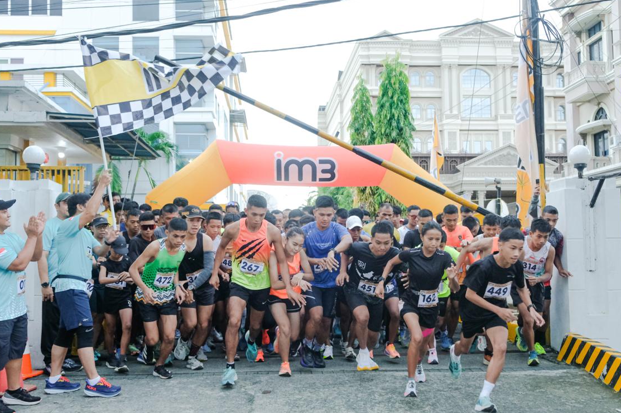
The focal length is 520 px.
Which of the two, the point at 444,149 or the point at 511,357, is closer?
the point at 511,357

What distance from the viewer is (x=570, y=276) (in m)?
7.50

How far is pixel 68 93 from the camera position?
20.5m

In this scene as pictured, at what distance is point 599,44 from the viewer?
27.7m

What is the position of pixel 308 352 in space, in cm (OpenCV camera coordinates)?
(-2, 201, 713)

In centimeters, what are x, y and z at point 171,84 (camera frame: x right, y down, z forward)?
(-199, -175, 739)

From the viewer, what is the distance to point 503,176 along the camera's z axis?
4014 cm

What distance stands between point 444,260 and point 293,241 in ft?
6.08

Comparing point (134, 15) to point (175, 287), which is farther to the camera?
point (134, 15)

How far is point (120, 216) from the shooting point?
8.81 m

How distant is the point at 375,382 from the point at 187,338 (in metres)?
2.57

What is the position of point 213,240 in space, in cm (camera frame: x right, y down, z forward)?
(-145, 51, 773)

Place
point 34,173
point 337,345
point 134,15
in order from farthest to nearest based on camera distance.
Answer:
point 134,15
point 337,345
point 34,173

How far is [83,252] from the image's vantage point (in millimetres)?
5802

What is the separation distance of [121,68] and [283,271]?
11.8ft

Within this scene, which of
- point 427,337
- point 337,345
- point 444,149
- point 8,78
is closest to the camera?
point 427,337

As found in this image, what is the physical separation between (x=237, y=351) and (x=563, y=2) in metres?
26.9

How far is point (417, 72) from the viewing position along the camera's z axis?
54.5m

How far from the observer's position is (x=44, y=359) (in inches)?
259

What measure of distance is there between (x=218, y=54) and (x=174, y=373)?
446 centimetres

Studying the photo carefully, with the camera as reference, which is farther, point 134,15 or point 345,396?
point 134,15

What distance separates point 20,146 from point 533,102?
1348 cm

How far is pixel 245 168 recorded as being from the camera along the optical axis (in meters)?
11.8
